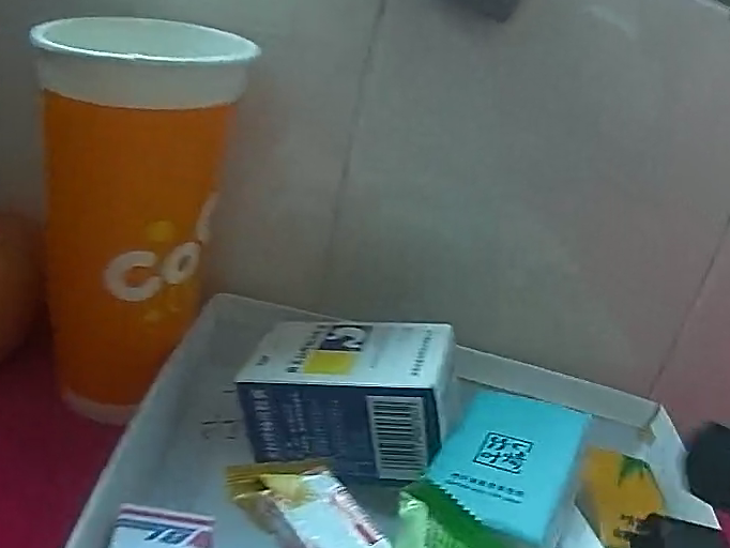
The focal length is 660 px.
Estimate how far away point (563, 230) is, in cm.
30.1
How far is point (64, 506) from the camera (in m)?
0.242
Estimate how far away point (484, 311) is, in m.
0.327
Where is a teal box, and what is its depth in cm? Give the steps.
Location: (502, 476)
Edges: (445, 438), (572, 486)
Apparent span = √((572 − 445)² + (486 − 438)²) = 136 px
Actual span ≈ 5.0 cm
Distance from the camera = focal length × actual span ÷ apparent span = 660 × 5.0 ÷ 136 = 24.3 cm
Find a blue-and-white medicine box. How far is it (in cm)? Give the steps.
Location: (345, 397)
Edges: (238, 400), (446, 405)
Apparent span = √((446 − 238)² + (405 − 400)²) = 208 px
Actual span ≈ 8.1 cm
Distance from the camera = focal length × actual span ÷ apparent span = 660 × 8.1 ÷ 208 = 25.7 cm
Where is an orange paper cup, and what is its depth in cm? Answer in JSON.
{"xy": [137, 226], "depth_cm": 22.8}
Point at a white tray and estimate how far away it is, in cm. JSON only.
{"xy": [153, 417], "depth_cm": 25.1}
